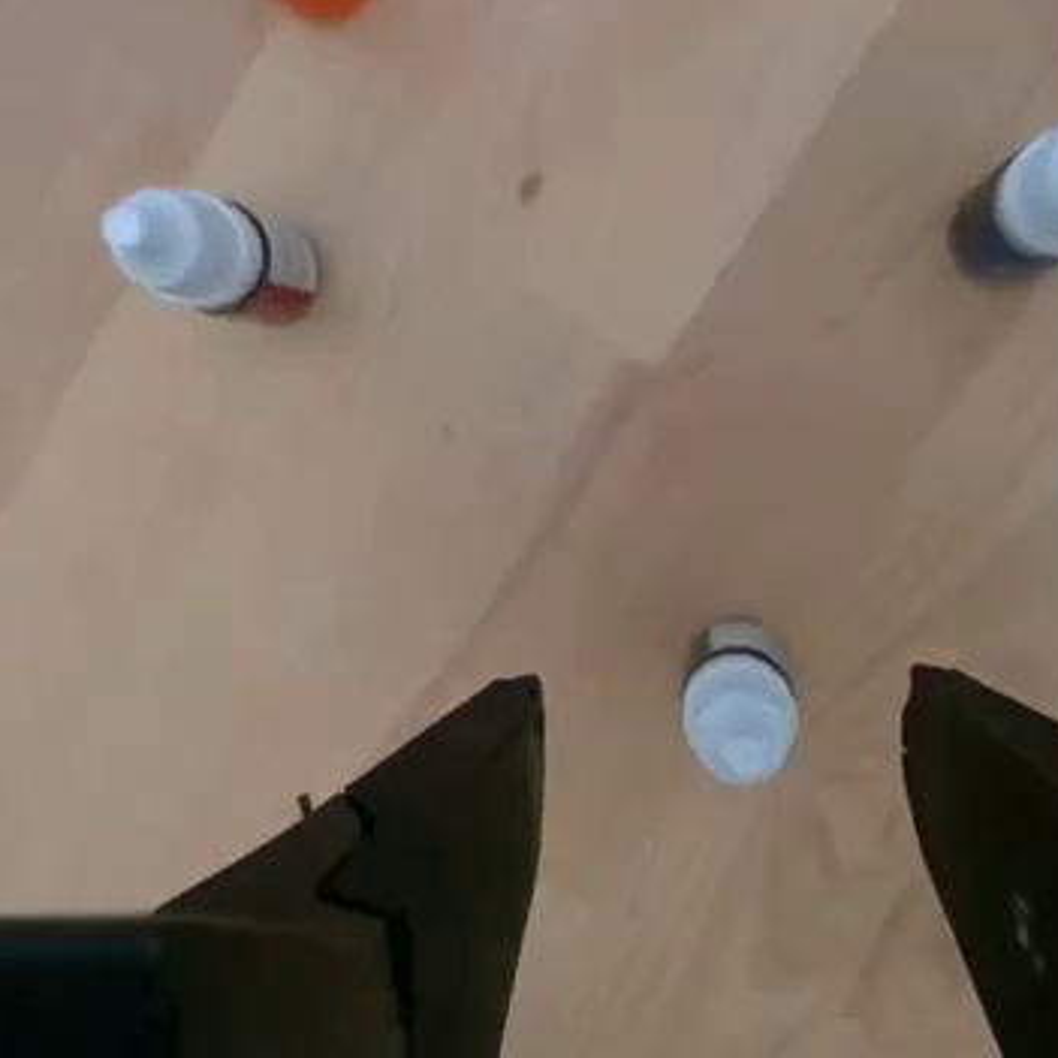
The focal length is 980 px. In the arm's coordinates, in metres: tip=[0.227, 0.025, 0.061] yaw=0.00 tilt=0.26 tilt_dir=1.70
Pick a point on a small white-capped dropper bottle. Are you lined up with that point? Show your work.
Small white-capped dropper bottle: at (743, 712)
Spot straight below the gripper: (695, 585)
Offset right in the image ≈ 0.006 m
Offset up in the image ≈ -0.013 m
Image right, in the arm's axes = (cos(yaw), sin(yaw)) = (cos(0.00), sin(0.00)) = (1.000, 0.000)
Image up, in the arm's axes = (-sin(yaw), cos(yaw)) = (0.000, 1.000)
Move = offset right · image right + offset up · image up = 0.006 · (1.000, 0.000) + (-0.013) · (0.000, 1.000) = (0.006, -0.013) m
New position = tip + move = (0.227, 0.025) + (0.006, -0.013) = (0.233, 0.012) m
Length of the move = √(0.006² + (-0.013)²) = 0.014 m
Lined up (within 0.02 m)? 0.014 < 0.02, so yes
